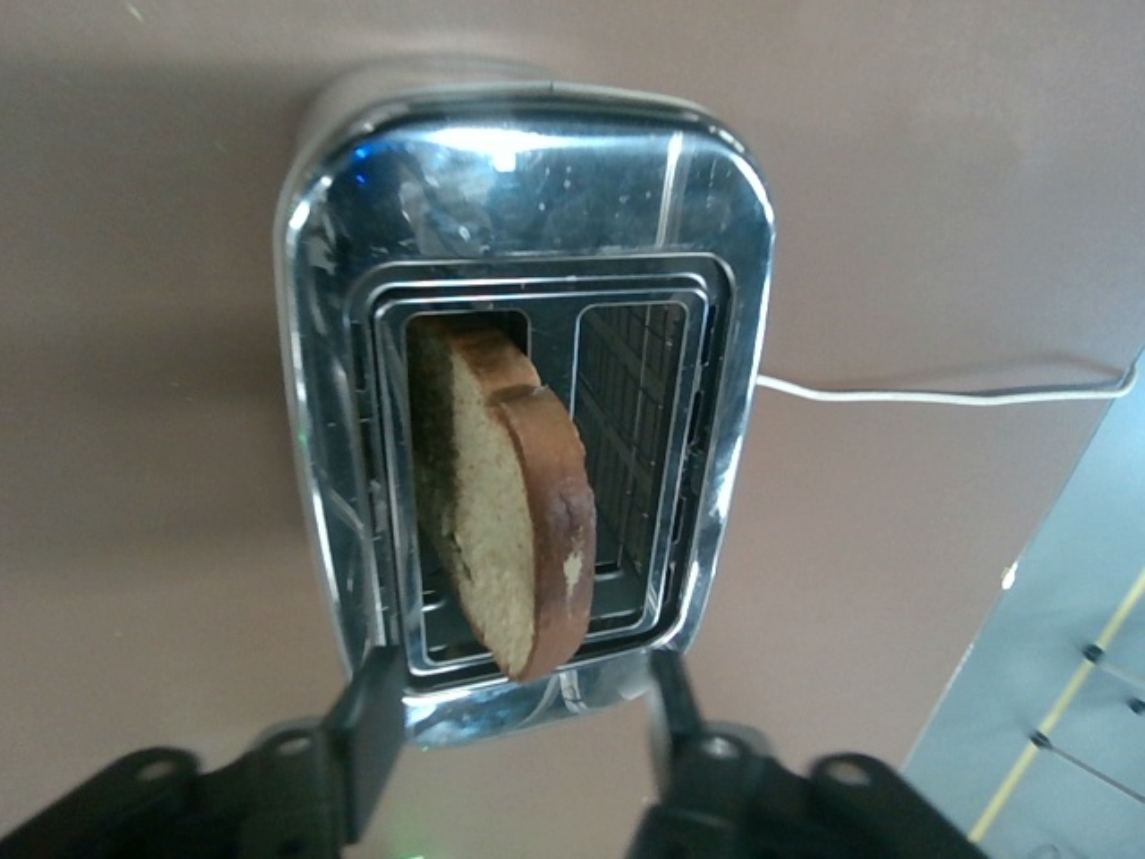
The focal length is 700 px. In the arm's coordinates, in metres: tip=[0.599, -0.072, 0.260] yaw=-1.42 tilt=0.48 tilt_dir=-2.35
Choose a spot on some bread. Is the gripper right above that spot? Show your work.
Bread: at (510, 519)
Going straight down, the gripper lands at: (483, 543)
Error right in the image ~ 0.007 m
Error up in the image ~ 0.016 m
Image right, in the arm's axes = (cos(yaw), sin(yaw)) = (cos(-1.42), sin(-1.42)) = (0.150, -0.989)
Image up, in the arm's axes = (-sin(yaw), cos(yaw)) = (0.989, 0.150)
Move = error right * image right + error up * image up = 0.007 * (0.150, -0.989) + 0.016 * (0.989, 0.150) = (0.017, -0.005) m
Target = tip + move = (0.599, -0.072) + (0.017, -0.005) = (0.616, -0.077) m
Distance to move = sqrt(0.017**2 + (-0.005)**2) = 0.018 m
Lined up (within 0.02 m)? 0.018 < 0.02, so yes
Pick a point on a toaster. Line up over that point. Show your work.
Toaster: at (519, 197)
Going straight down, the gripper lands at: (483, 543)
Error right in the image ~ 0.021 m
Error up in the image ~ 0.098 m
Image right, in the arm's axes = (cos(yaw), sin(yaw)) = (cos(-1.42), sin(-1.42)) = (0.150, -0.989)
Image up, in the arm's axes = (-sin(yaw), cos(yaw)) = (0.989, 0.150)
Move = error right * image right + error up * image up = 0.021 * (0.150, -0.989) + 0.098 * (0.989, 0.150) = (0.100, -0.006) m
Target = tip + move = (0.599, -0.072) + (0.100, -0.006) = (0.699, -0.078) m
Distance to move = sqrt(0.100**2 + (-0.006)**2) = 0.100 m
Lined up before moving (within 0.02 m)? 0.100 >= 0.02, so no
